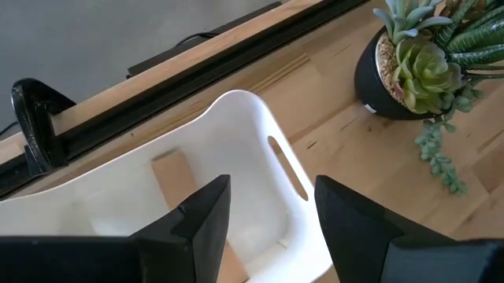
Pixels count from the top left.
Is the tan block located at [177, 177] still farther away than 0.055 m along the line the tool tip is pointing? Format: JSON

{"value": true}

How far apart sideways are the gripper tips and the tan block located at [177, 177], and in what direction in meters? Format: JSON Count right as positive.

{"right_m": -0.077}

